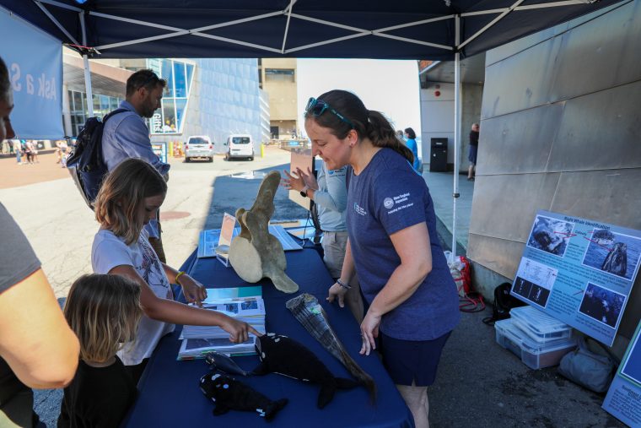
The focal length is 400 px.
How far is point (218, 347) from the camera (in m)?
1.451
